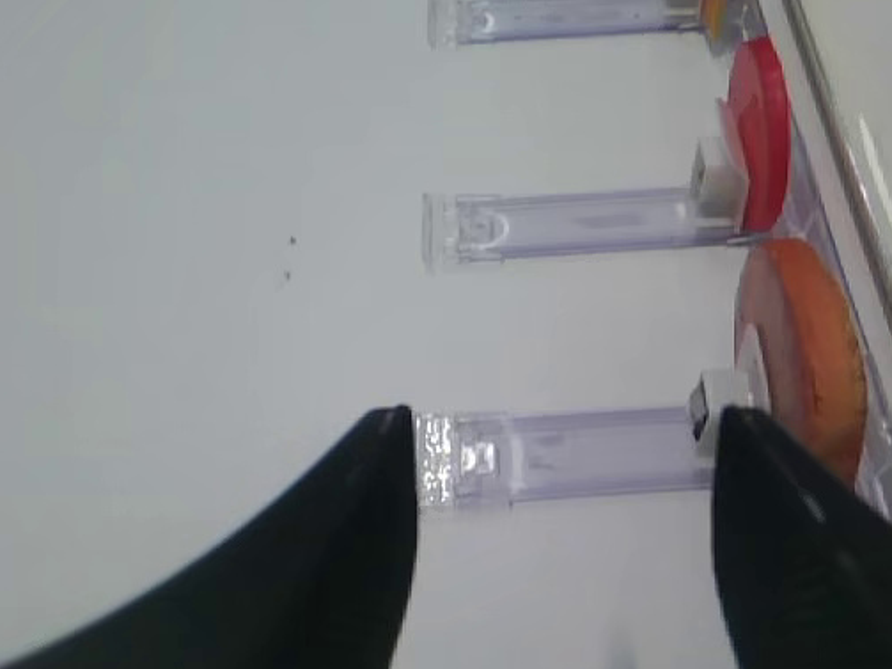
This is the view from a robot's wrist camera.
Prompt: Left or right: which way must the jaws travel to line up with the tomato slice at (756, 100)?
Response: Right!

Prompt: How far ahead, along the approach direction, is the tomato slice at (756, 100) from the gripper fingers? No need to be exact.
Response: About 0.25 meters along the axis.

